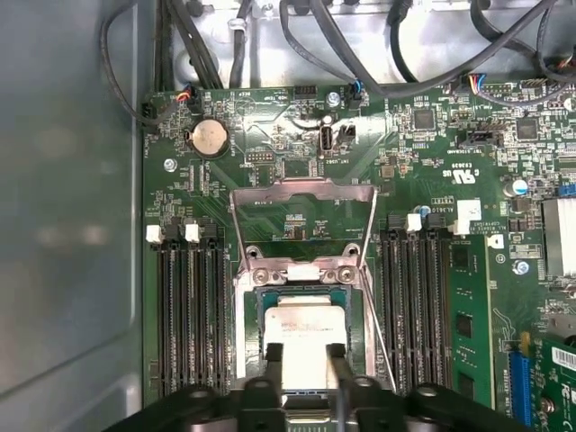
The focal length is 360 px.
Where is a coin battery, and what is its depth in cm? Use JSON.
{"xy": [209, 138], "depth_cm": 19.9}
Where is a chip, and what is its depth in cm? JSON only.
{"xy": [304, 328], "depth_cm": 18.7}
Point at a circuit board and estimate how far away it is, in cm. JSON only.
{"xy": [270, 144], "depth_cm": 20.5}
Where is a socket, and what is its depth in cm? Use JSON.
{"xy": [297, 290], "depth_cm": 19.4}
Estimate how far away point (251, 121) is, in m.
0.21
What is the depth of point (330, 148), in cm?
19.2
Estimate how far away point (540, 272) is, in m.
0.20
